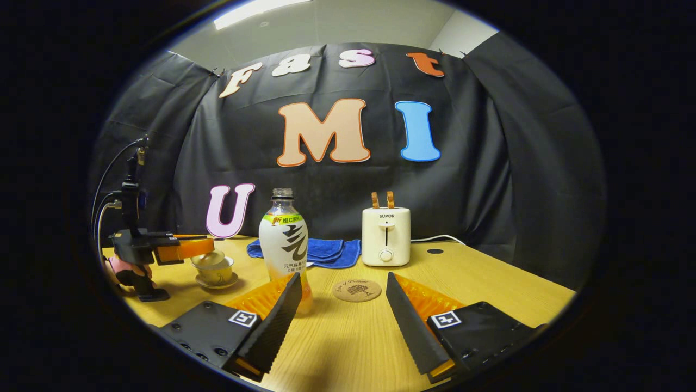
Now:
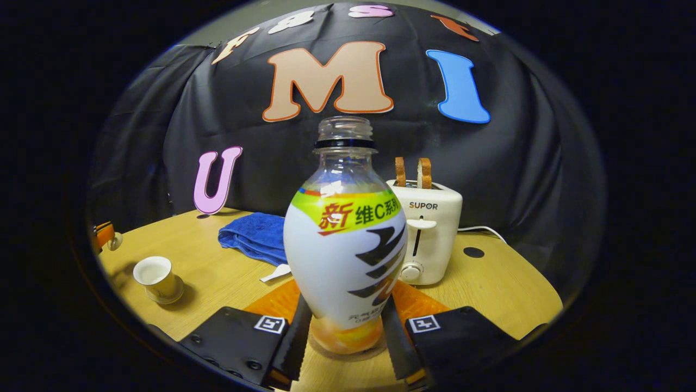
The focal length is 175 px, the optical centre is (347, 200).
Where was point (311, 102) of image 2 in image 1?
[313, 153]
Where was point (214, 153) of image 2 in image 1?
[226, 187]
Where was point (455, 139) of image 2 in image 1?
[414, 175]
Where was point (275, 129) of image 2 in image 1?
[285, 172]
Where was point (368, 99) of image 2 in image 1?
[353, 151]
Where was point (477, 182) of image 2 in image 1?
[432, 202]
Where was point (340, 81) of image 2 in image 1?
[333, 137]
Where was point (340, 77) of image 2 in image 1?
[334, 133]
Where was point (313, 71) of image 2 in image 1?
[314, 126]
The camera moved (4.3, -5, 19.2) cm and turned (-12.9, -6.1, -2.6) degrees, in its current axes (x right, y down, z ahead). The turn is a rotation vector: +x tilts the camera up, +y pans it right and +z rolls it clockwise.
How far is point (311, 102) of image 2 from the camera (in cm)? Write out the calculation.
Match in image 1: (313, 153)
Lens distortion: too large to triangulate
Estimated depth ≈ 41.9 cm
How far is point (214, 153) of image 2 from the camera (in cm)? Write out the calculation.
Match in image 1: (226, 187)
Lens distortion: too large to triangulate
Estimated depth ≈ 54.0 cm
